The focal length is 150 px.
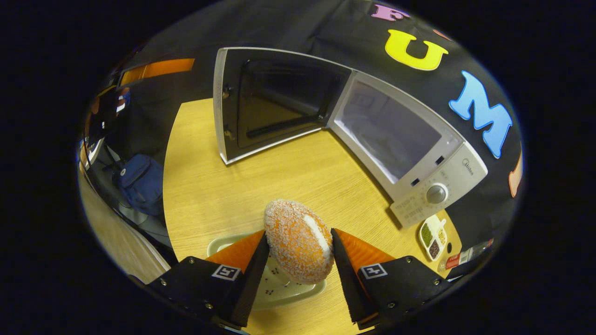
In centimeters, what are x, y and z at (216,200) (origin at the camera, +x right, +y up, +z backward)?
(-13.5, -5.5, -21.6)

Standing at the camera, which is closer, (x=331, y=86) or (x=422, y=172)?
(x=422, y=172)

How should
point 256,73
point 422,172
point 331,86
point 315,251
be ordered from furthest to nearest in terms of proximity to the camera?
point 331,86 > point 422,172 > point 256,73 > point 315,251

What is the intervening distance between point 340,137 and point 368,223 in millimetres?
265

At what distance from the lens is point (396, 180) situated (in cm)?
28.4

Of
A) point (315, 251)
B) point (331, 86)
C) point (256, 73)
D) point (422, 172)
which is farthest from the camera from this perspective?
point (331, 86)

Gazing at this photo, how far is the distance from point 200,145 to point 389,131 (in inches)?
17.05

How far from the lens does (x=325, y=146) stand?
1.229 feet

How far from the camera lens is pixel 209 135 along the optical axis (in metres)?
0.310

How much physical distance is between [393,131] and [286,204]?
0.297 metres

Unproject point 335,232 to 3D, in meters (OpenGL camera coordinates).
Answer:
(0.035, -0.068, -0.131)

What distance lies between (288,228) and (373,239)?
0.213m

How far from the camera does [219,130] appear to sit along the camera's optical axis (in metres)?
0.207

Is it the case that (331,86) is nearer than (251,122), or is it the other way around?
(251,122)

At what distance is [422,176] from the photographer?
21.3 centimetres

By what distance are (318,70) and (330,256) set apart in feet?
1.077

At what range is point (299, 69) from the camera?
0.200 m

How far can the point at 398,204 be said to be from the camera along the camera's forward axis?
0.851 feet

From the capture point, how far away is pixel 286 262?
9.7 cm

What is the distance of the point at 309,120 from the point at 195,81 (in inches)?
22.73

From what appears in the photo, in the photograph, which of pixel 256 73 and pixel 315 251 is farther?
pixel 256 73

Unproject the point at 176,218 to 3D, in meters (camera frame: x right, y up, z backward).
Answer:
(-0.200, -0.088, -0.171)

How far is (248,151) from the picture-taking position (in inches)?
10.99
